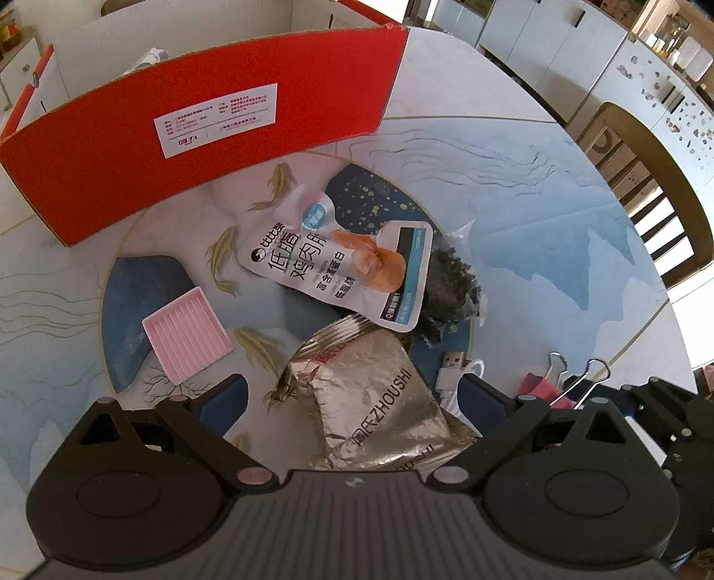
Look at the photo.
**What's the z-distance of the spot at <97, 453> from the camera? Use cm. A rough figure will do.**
5 cm

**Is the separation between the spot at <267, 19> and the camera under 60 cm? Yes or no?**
yes

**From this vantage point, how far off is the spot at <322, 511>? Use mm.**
50 mm

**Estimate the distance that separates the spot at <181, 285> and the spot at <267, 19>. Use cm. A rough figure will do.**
32 cm

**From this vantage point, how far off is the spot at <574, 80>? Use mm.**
1340 mm

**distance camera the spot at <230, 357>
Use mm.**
178 mm

